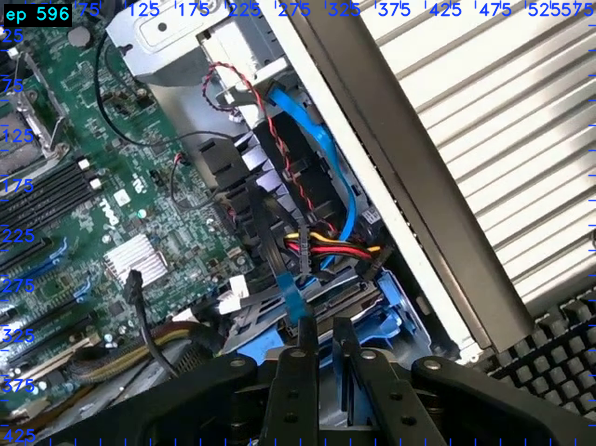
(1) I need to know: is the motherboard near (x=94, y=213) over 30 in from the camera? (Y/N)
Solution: N
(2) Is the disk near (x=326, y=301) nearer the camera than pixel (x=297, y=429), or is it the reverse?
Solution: pixel (x=297, y=429)
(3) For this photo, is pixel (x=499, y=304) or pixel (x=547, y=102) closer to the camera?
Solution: pixel (x=499, y=304)
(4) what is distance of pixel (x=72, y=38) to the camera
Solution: 13.2 in
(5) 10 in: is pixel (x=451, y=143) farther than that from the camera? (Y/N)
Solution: Y
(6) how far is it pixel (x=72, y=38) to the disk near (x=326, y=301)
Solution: 13.2 in
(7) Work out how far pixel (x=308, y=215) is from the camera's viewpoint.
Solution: 10.4 in
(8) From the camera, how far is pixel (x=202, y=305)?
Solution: 11.9 in
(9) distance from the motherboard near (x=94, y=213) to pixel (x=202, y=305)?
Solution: 5.7 in
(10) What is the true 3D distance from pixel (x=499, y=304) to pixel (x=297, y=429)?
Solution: 6.8 in
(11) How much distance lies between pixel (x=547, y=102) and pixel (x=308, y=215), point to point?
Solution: 11.8 in
